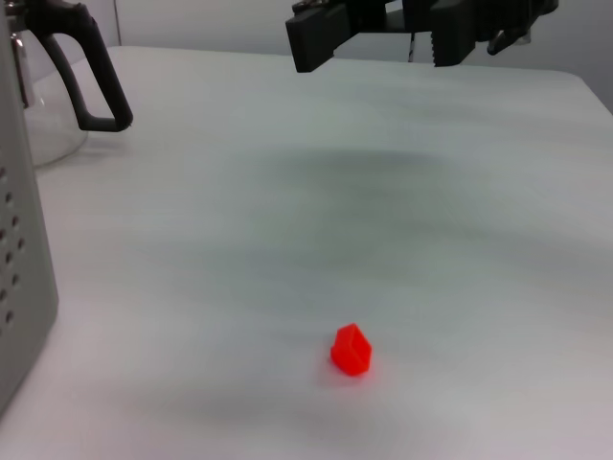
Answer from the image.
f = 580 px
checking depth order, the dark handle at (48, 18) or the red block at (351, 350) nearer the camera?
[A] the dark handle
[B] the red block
[B] the red block
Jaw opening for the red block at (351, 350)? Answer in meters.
0.017 m
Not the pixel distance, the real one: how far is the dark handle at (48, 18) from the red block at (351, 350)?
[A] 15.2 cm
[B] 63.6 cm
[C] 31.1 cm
[C] 31.1 cm
